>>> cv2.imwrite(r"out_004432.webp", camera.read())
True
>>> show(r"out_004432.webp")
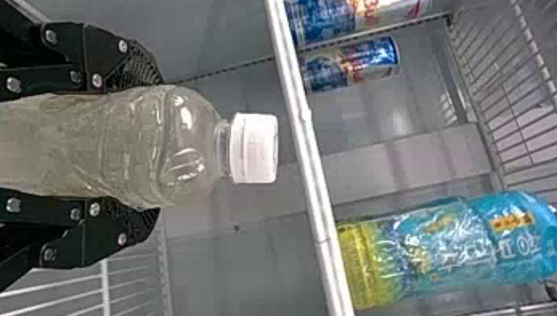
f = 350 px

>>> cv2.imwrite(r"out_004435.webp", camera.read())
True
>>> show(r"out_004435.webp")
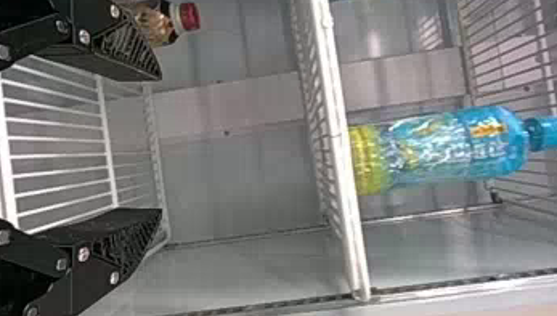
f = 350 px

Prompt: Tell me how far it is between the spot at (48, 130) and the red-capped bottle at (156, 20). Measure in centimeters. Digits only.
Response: 31.1

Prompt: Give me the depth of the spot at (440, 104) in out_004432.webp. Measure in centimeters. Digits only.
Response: 59.0

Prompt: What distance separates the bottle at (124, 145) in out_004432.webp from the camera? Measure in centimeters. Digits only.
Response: 13.0

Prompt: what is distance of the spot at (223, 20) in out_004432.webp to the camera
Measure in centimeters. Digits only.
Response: 49.3

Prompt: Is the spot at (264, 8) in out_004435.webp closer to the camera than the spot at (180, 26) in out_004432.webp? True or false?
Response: false

